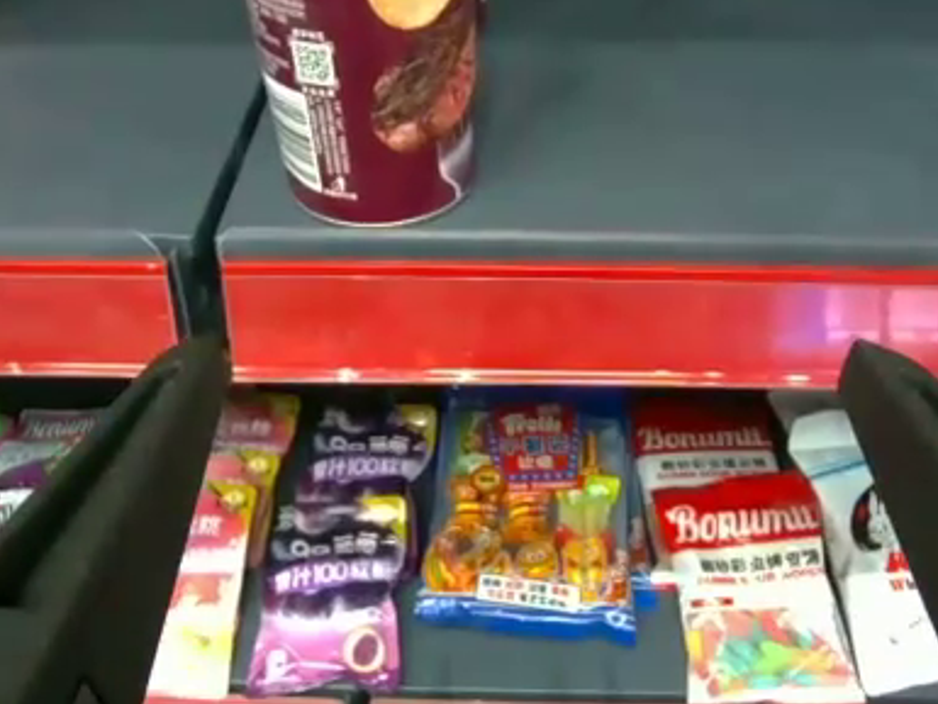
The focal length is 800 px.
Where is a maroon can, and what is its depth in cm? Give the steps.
Pixel: (364, 71)
Edge pixels: (266, 87), (476, 87)
Apparent size = 476 − 266 = 210 px
Real size ≈ 6.3 cm
Distance from the camera = focal length × real size / apparent size = 800 × 6.3 / 210 = 24.0 cm
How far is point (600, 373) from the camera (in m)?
0.259
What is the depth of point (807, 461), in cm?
63.3
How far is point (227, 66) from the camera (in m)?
0.334
